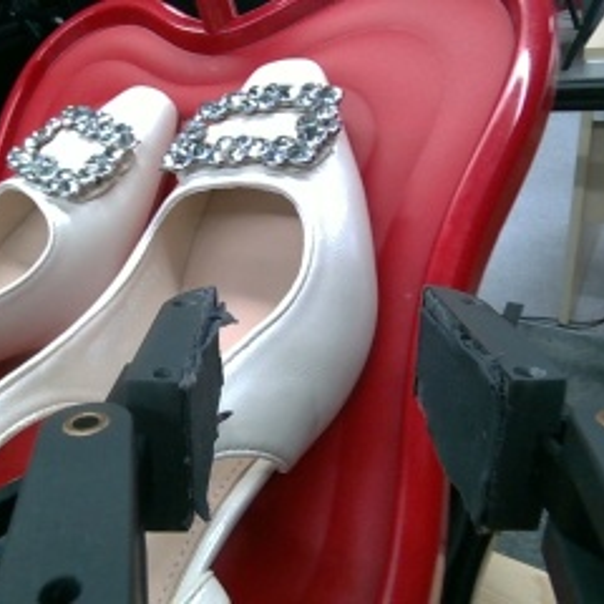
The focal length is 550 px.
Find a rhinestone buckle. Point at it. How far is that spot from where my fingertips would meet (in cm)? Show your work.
Where the fingertips would meet: at (318, 333), depth ≈ 11.2 cm
Rhinestone buckle: at (66, 182), depth ≈ 20.3 cm
Ahead = object depth − fingertip depth = 20.3 − 11.2 = 9.1 cm
Right of the fingertips ≈ -8.6 cm
Down from the fingertips ≈ -5.1 cm
Total distance = √(ahead² + right² + down²) = √(9.1² + (-8.6)² + (-5.1)²) = 13.5 cm
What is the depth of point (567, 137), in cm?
235.3
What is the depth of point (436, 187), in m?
0.180
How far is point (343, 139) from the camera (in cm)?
17.2
